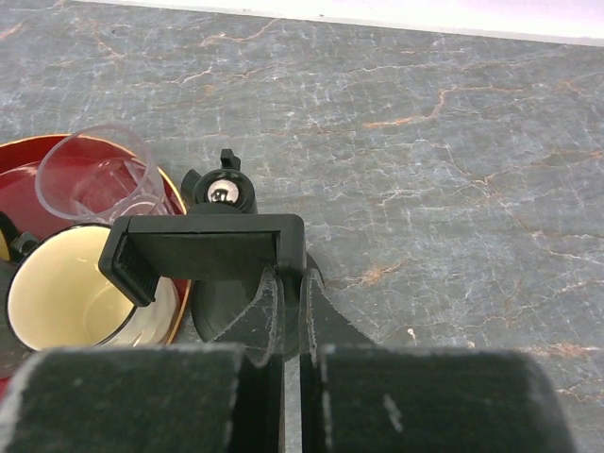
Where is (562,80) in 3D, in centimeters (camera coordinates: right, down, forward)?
(30.3, -16.9, 42.1)

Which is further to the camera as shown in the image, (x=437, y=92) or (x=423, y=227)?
(x=437, y=92)

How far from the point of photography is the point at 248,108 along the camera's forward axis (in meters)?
0.41

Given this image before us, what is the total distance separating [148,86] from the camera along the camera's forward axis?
1.423 feet

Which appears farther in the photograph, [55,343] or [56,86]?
[56,86]

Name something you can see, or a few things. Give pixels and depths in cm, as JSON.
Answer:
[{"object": "phone stand", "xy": [204, 247], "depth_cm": 15.2}]

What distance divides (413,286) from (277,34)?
0.36 meters

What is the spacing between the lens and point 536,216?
1.135 feet

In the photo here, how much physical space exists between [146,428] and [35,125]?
496 mm

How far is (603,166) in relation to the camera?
14.51 inches

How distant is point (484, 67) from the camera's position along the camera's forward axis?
0.43 m

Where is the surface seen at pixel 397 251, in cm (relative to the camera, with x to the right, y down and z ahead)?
(8.8, 2.2, 33.4)

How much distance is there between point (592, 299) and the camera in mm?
310

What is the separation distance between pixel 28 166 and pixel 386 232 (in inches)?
14.66

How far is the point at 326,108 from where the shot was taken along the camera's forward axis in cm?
41.2

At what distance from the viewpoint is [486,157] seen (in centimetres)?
37.7

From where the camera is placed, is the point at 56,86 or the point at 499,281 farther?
the point at 56,86

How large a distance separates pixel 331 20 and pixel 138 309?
43.2 cm
